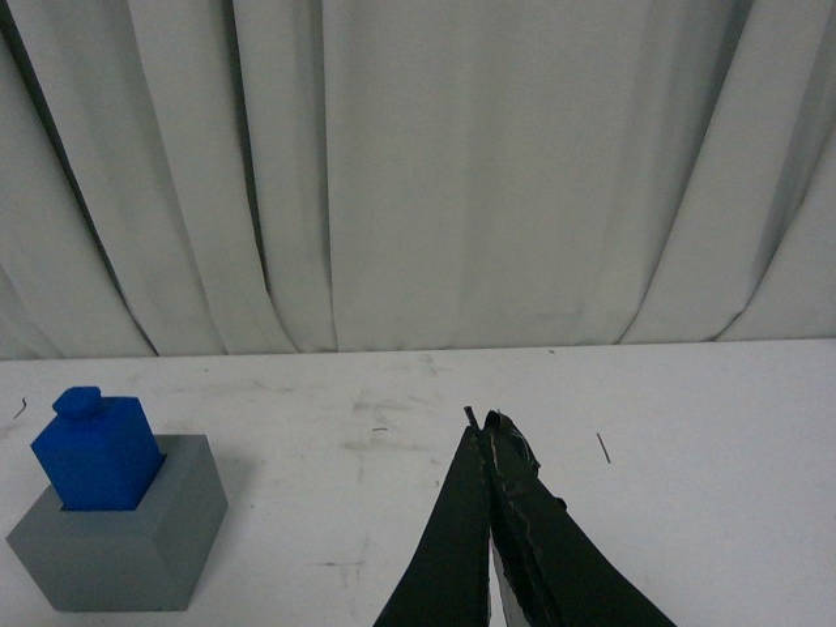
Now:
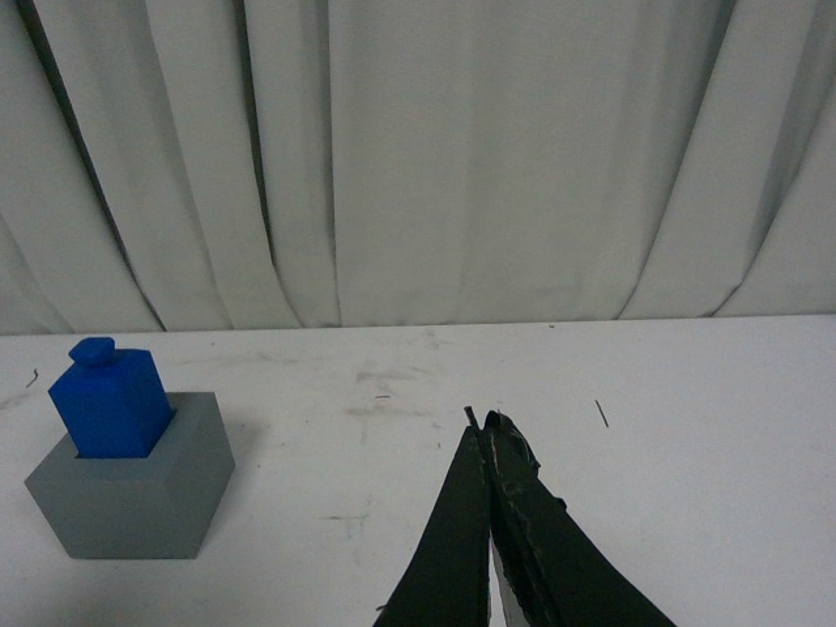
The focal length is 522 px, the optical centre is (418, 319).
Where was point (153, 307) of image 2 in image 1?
[145, 333]
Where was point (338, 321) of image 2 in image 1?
[335, 346]
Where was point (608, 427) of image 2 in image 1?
[609, 463]
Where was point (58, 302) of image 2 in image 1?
[47, 328]
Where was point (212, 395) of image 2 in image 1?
[203, 437]
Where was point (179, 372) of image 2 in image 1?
[171, 402]
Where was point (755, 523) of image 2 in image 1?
[763, 569]
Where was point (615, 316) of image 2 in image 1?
[617, 341]
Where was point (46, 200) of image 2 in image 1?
[33, 228]
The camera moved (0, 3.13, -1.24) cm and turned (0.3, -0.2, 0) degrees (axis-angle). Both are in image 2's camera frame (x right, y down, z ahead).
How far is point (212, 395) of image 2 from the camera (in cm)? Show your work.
Same point in image 1: (203, 437)
Lens distortion: small
Without the rotation = (203, 437) rotated by (-0.3, 0.2, 0) degrees = (205, 440)
Parallax in y = 440 - 395 = 45 px
Pixels from centre = 440 - 319 = 121 px
Depth = (focal length * move down - pixels from centre * move ahead) / parallax = (522 * 3.13 - 121 * (-1.24)) / 45 = (1633.86 - (-150.04)) / 45 = 1783.9 / 45 = 39.6 cm
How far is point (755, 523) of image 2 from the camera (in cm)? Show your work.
Same point in image 1: (763, 569)
Lens distortion: small
Without the rotation = (763, 569) rotated by (-0.3, 0.2, 0) degrees = (767, 573)
Parallax in y = 573 - 523 = 50 px
Pixels from centre = 573 - 319 = 254 px
Depth = (focal length * move down - pixels from centre * move ahead) / parallax = (522 * 3.13 - 254 * (-1.24)) / 50 = (1633.86 - (-314.96)) / 50 = 1948.82 / 50 = 39.0 cm
